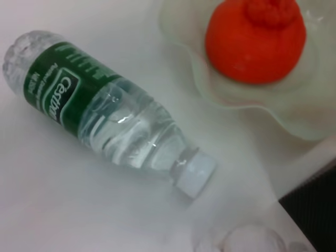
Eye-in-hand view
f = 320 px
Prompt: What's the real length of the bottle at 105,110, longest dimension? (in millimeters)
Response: 178 mm.

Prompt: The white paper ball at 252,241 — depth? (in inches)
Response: 9.5 in.

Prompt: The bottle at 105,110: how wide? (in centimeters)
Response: 5.7 cm.

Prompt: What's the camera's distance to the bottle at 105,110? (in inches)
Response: 8.7 in.

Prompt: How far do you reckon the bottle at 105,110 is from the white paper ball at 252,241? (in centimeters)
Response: 14.6 cm.

